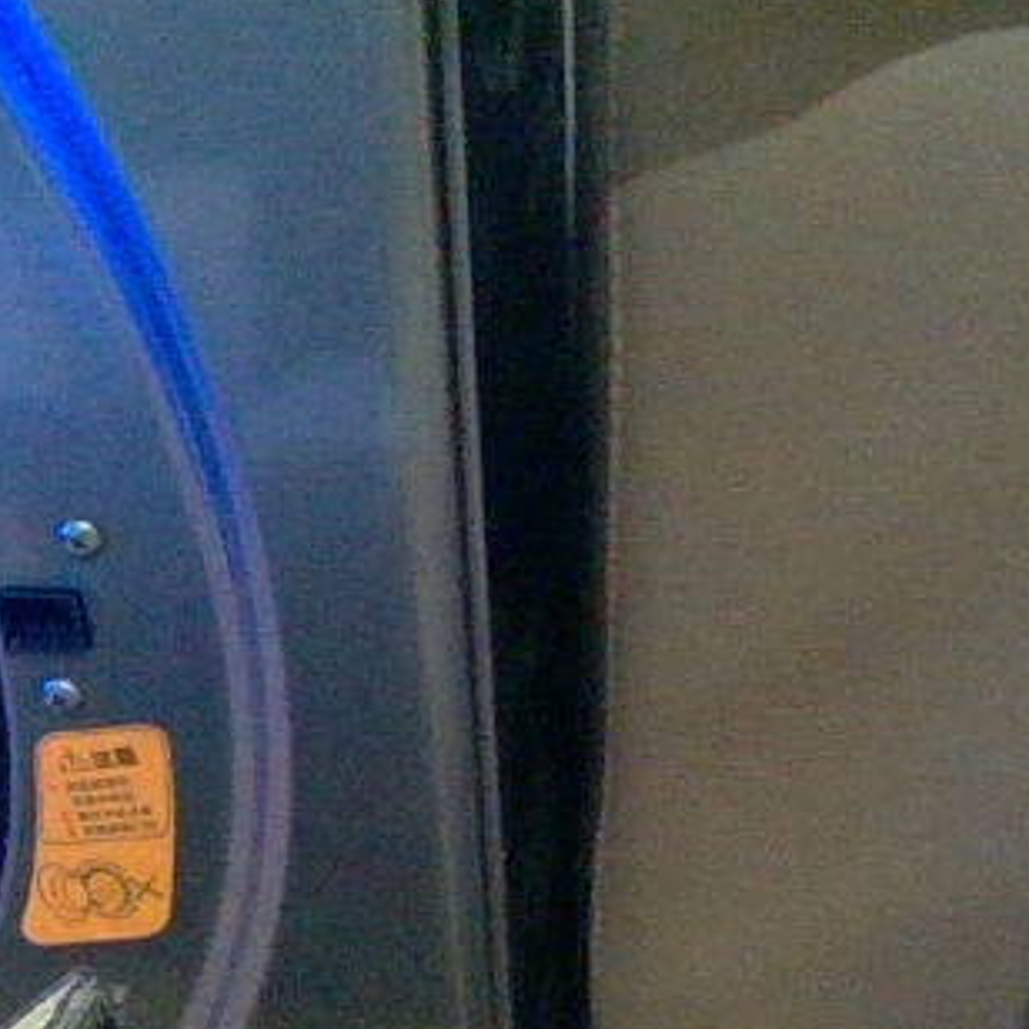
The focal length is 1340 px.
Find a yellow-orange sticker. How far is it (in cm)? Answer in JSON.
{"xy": [105, 780], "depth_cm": 29.6}
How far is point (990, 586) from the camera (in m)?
0.27
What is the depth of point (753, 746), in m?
0.29
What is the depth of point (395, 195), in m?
0.23
